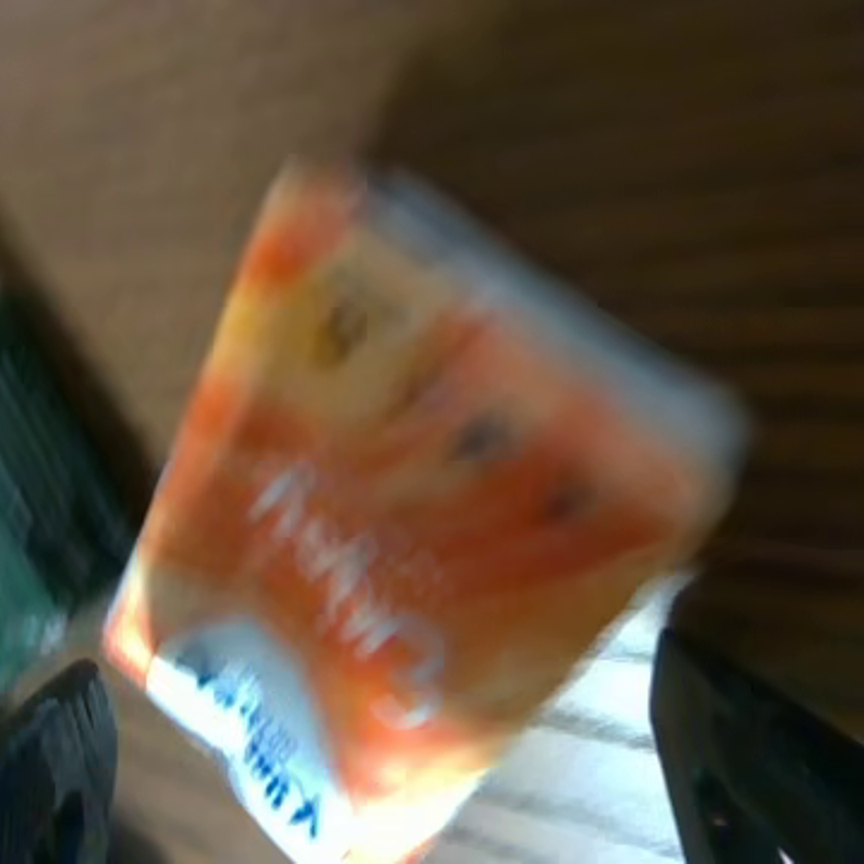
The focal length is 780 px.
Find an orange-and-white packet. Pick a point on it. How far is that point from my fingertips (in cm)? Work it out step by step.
Where the fingertips would meet: pixel (358, 714), depth ≈ 9.5 cm
Orange-and-white packet: pixel (450, 466), depth ≈ 7.2 cm
Ahead = object depth − fingertip depth = 7.2 − 9.5 = -2.3 cm
Right of the fingertips ≈ 0.9 cm
Down from the fingertips ≈ -3.1 cm
Total distance = √(ahead² + right² + down²) = √((-2.3)² + 0.9² + (-3.1)²) = 4.0 cm
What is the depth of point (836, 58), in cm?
7.4
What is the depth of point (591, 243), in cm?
8.9
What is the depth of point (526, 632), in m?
0.072
